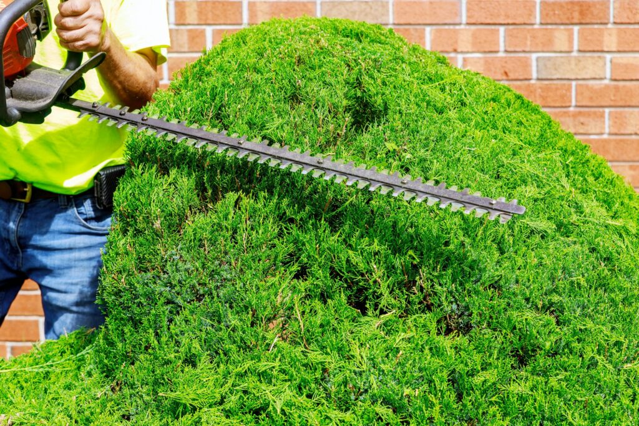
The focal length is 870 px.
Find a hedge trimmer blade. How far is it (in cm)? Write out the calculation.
Position in the image: (302, 162)
Opposite edges: (59, 101), (520, 213)
Apparent size = √((520 − 59)² + (213 − 101)²) = 474 px
True size ≈ 79.2 cm
Distance = focal length × true size ÷ apparent size = 870 × 79.2 ÷ 474 = 145.4 cm
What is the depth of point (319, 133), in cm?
157.2
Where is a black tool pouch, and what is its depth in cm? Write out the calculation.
Position in the image: (107, 185)
Opposite edges: (99, 208), (114, 165)
Apparent size = √((114 − 99)² + (208 − 165)²) = 46 px
True size ≈ 9.3 cm
Distance = focal length × true size ÷ apparent size = 870 × 9.3 ÷ 46 = 175.9 cm
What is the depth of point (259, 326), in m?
1.439
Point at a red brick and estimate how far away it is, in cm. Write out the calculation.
Position in the image: (539, 39)
Opposite edges: (506, 39), (573, 39)
Apparent size = 573 − 506 = 67 px
True size ≈ 18.7 cm
Distance = focal length × true size ÷ apparent size = 870 × 18.7 ÷ 67 = 242.8 cm
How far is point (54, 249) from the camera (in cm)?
188.4
